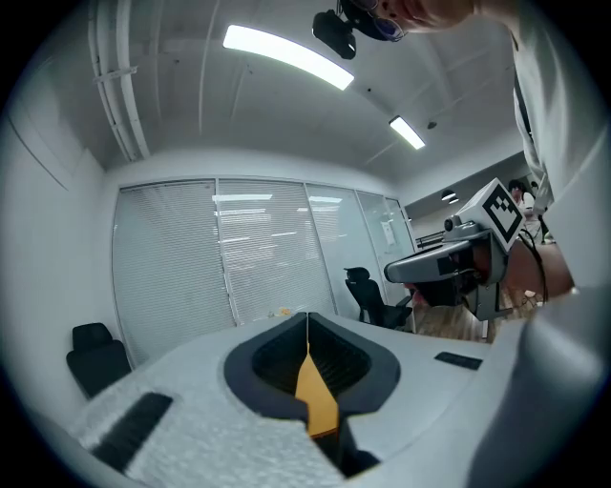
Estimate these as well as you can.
Q: Estimate how far from the lens the spot at pixel (x=284, y=171) is.
A: 5.4 ft
Q: How far from the camera would you say the spot at pixel (x=410, y=243) is?
A: 9.9 ft
Q: What's the depth of the spot at pixel (x=338, y=123) in this frame?
A: 6.7 ft
Q: Pick the nearer of the spot at pixel (x=225, y=220) and the spot at pixel (x=301, y=207).
A: The spot at pixel (x=225, y=220)
Q: What distance separates the spot at pixel (x=198, y=132) from the camera?
A: 3.9 ft
Q: distance from the spot at pixel (x=338, y=123) to the spot at pixel (x=301, y=207)?
A: 5.9 ft
Q: How far apart are the spot at pixel (x=198, y=132) and the spot at pixel (x=225, y=220) in real space, point to point?
A: 3.9 ft
